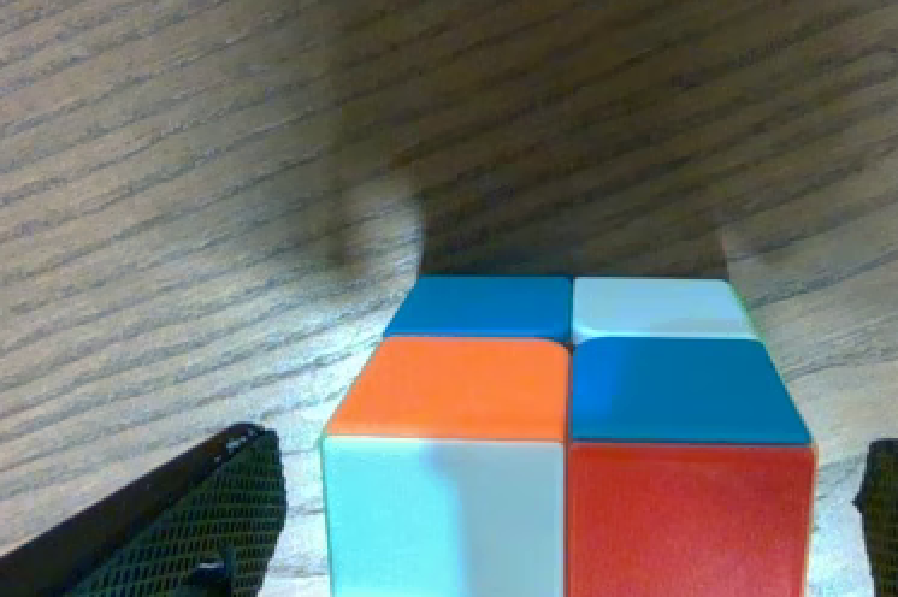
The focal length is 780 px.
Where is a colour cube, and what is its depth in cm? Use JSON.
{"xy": [569, 489], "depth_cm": 7.5}
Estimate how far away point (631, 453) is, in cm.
7.4
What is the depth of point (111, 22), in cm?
11.8
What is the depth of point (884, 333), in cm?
12.5
